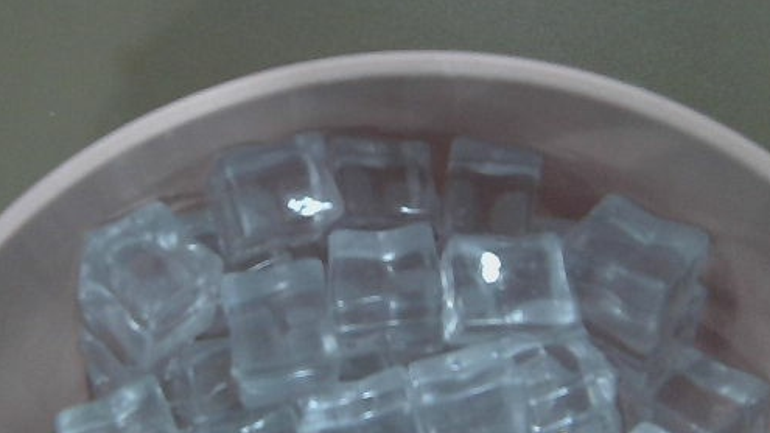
<question>Across, is the ice seen at (150, 281) bigger than 62 millimetres?</question>
<answer>No.</answer>
<question>Need depth of the ice seen at (150, 281) from the camera. Tell me briefly.</question>
<answer>154 millimetres, roughly.</answer>
